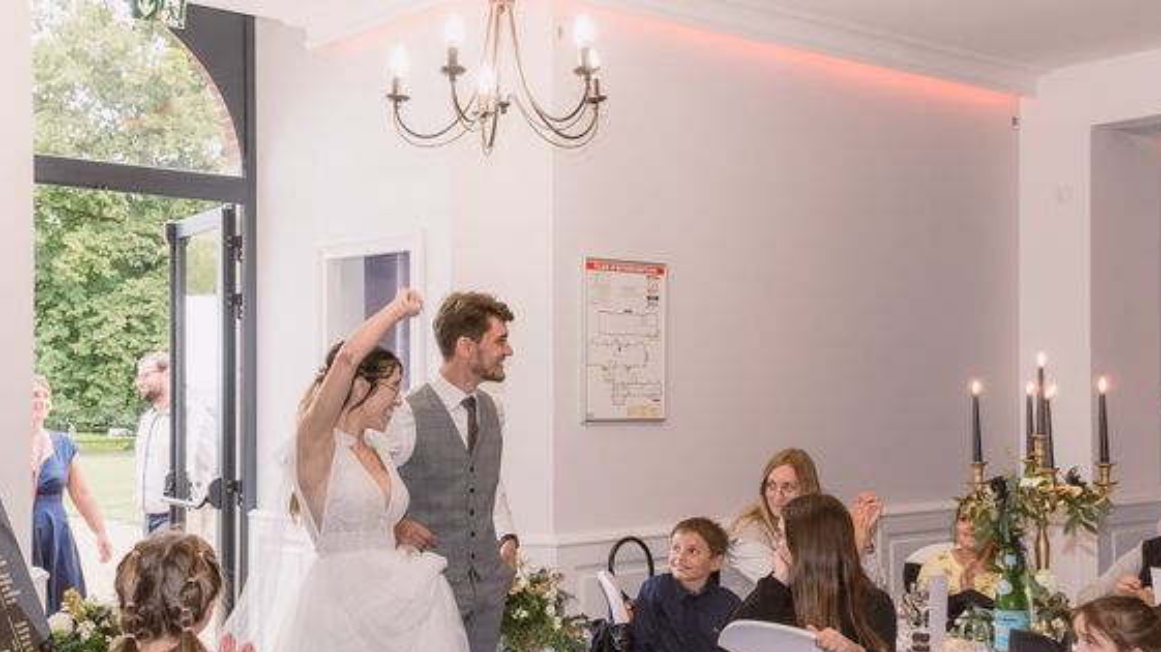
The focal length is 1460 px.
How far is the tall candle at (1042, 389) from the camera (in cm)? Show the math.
Opposite edges: (1040, 353), (1045, 434)
Actual size ≈ 23.1 cm
Size in the image = √((1045 - 1040)² + (434 - 353)²) = 81 px
Distance from the camera = focal length · actual size / size in the image = 1460 · 23.1 / 81 = 416.4 cm
